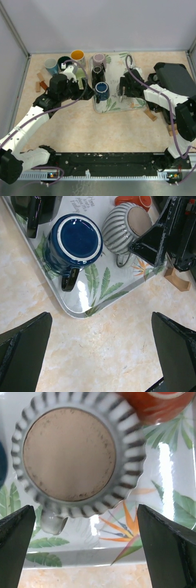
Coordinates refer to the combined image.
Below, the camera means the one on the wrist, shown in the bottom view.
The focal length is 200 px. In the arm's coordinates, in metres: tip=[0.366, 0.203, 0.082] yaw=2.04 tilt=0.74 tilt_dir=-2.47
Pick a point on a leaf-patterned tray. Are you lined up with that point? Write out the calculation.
Leaf-patterned tray: pixel (179, 476)
Spot straight below the gripper: (85, 508)
Gap right in the picture ≈ 0.081 m
Gap up in the picture ≈ 0.021 m
Picture right, in the arm's axes = (cos(yaw), sin(yaw)) = (cos(2.04), sin(2.04)) = (-0.452, 0.892)
Picture up, in the arm's axes = (-sin(yaw), cos(yaw)) = (-0.892, -0.452)
Move = gap right × picture right + gap up × picture up = 0.081 × (-0.452, 0.892) + 0.021 × (-0.892, -0.452) = (-0.055, 0.063) m
Goal = tip + move = (0.366, 0.203) + (-0.055, 0.063) = (0.311, 0.266) m
Length of the move = √((-0.055)² + 0.063²) = 0.084 m
Lined up (within 0.02 m)? 0.084 ≥ 0.02, so no
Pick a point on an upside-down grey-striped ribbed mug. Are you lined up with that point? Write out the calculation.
Upside-down grey-striped ribbed mug: pixel (70, 453)
Spot straight below the gripper: (85, 508)
Gap right in the picture ≈ -0.005 m
Gap up in the picture ≈ 0.042 m
Picture right, in the arm's axes = (cos(yaw), sin(yaw)) = (cos(2.04), sin(2.04)) = (-0.452, 0.892)
Picture up, in the arm's axes = (-sin(yaw), cos(yaw)) = (-0.892, -0.452)
Move = gap right × picture right + gap up × picture up = -0.005 × (-0.452, 0.892) + 0.042 × (-0.892, -0.452) = (-0.035, -0.023) m
Goal = tip + move = (0.366, 0.203) + (-0.035, -0.023) = (0.331, 0.180) m
Length of the move = √((-0.035)² + (-0.023)²) = 0.042 m
Lined up (within 0.02 m)? 0.042 ≥ 0.02, so no
